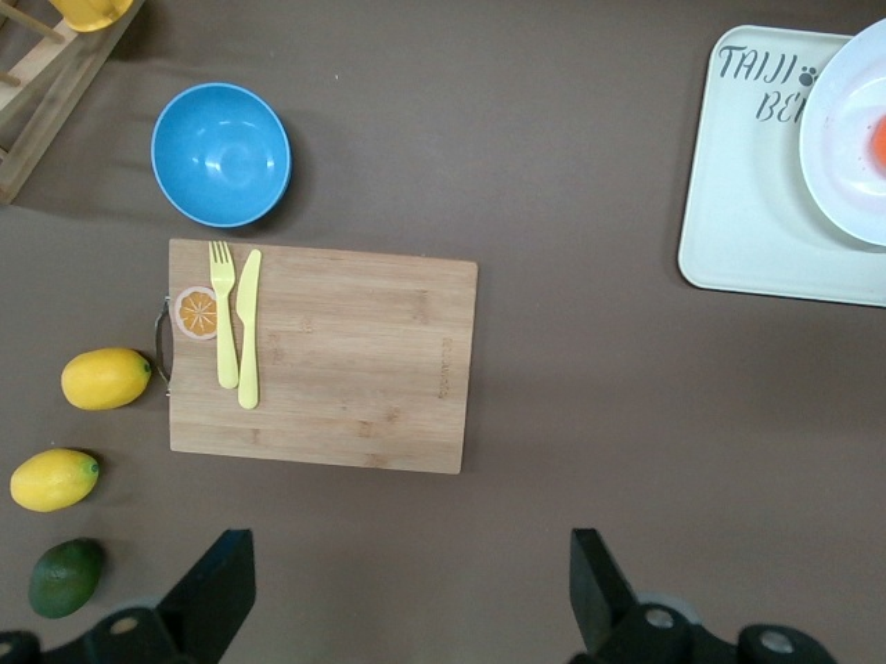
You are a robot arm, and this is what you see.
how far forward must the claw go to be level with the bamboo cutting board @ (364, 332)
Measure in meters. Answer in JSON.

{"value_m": 0.418}

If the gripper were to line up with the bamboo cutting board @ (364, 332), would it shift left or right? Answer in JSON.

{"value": "left"}

